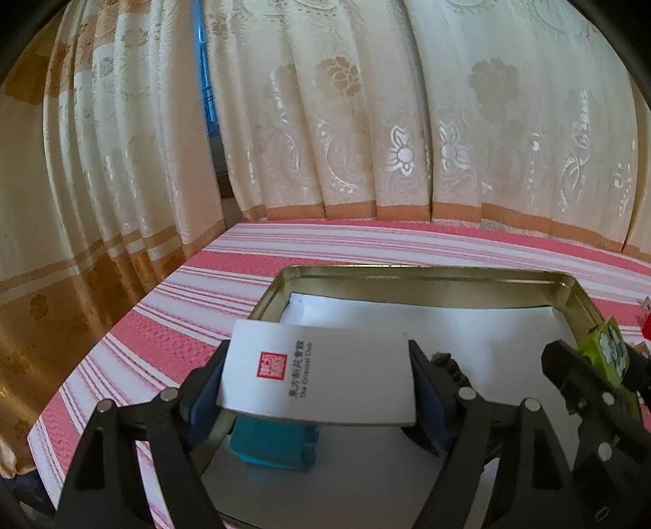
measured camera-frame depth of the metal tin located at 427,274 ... 8 inches
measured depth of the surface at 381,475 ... 4 inches
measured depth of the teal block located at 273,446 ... 4 inches
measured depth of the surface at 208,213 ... 17 inches
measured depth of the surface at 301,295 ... 9 inches
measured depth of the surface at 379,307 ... 9 inches
